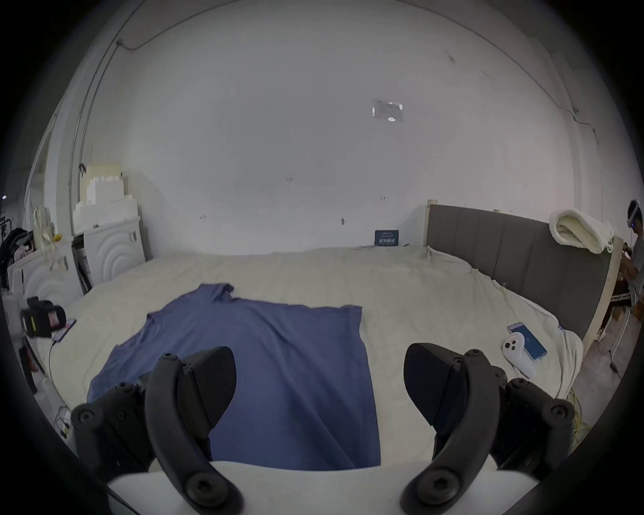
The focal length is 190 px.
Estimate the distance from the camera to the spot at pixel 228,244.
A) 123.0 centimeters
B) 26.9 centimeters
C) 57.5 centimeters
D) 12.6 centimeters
A) 123.0 centimeters
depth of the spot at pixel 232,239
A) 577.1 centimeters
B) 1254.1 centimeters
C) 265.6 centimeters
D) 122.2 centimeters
D) 122.2 centimeters
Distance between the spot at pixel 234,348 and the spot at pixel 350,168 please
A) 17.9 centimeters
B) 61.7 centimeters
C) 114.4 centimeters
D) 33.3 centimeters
C) 114.4 centimeters
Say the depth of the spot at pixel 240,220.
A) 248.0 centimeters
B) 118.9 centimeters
B) 118.9 centimeters
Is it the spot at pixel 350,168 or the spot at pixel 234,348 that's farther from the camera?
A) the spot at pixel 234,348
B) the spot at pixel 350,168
B) the spot at pixel 350,168
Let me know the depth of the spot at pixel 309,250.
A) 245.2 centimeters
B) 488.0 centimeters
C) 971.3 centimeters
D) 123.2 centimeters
D) 123.2 centimeters
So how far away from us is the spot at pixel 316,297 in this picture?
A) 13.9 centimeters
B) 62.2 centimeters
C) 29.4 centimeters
B) 62.2 centimeters
